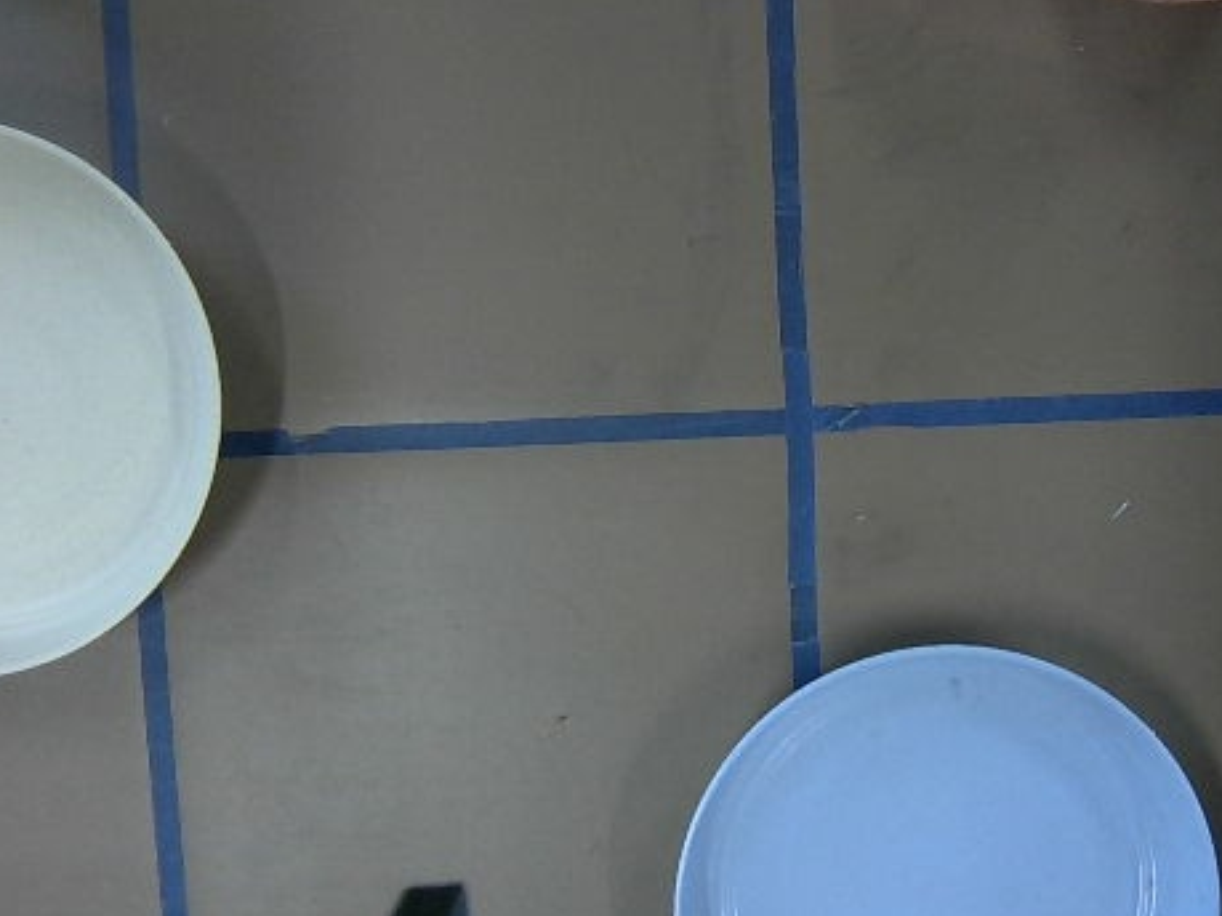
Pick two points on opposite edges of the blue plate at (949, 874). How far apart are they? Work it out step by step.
Physical size ≈ 19.9 cm
Opposite edges: (677, 872), (1218, 872)
Size in the image = 1218 - 677 = 541 px
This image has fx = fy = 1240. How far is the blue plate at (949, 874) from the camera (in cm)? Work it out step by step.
Depth = focal length × physical size / size in the image = 1240 × 19.9 / 541 = 45.6 cm
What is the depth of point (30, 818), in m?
0.475
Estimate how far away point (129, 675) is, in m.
0.471
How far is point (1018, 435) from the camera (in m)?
0.465
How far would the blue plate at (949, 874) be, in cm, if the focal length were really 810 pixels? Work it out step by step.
Depth = focal length × physical size / size in the image = 810 × 19.9 / 541 = 29.8 cm
